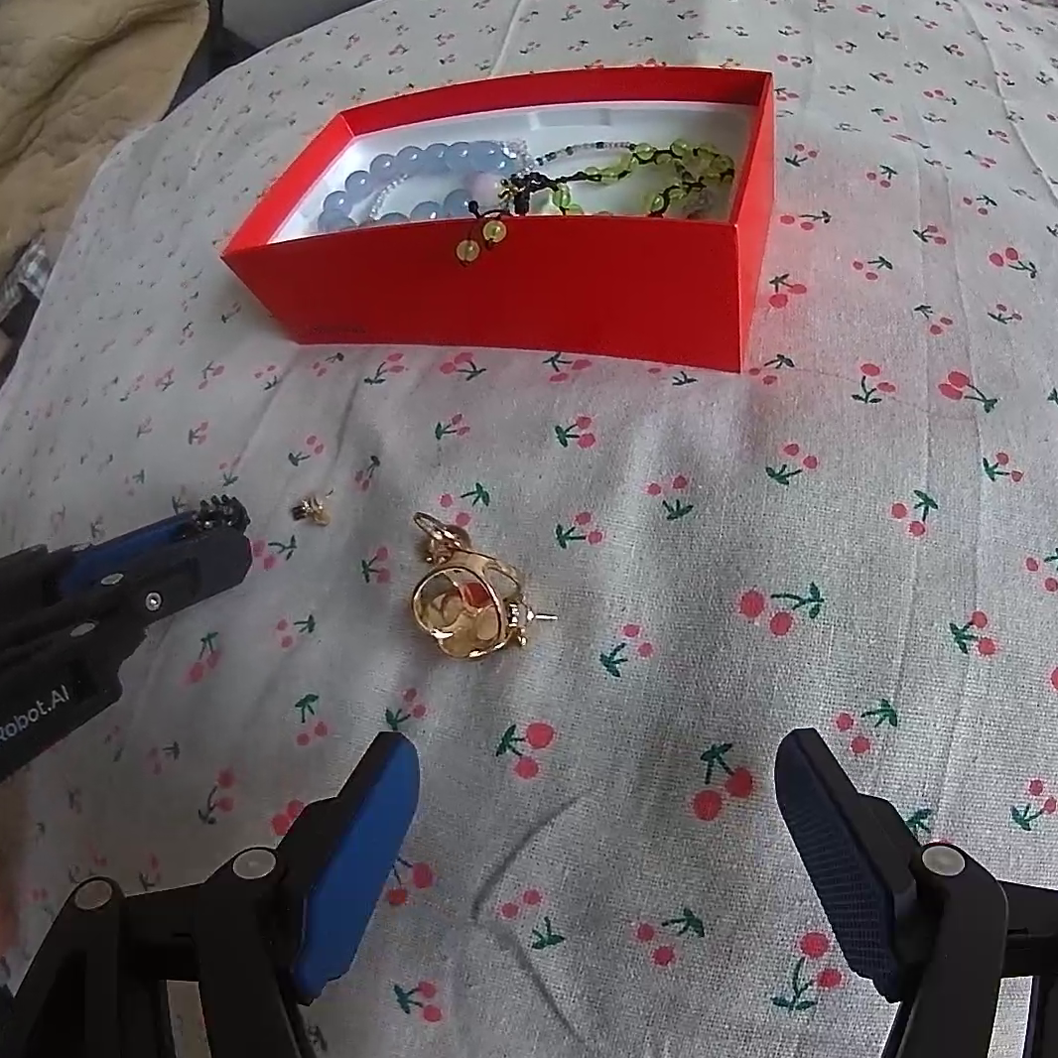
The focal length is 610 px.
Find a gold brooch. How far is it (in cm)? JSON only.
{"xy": [468, 611], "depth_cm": 14.5}
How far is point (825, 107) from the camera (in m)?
0.208
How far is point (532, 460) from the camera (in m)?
0.166
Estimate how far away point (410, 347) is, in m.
0.198
